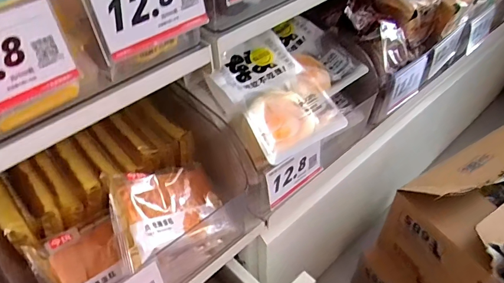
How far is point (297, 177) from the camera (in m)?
0.506
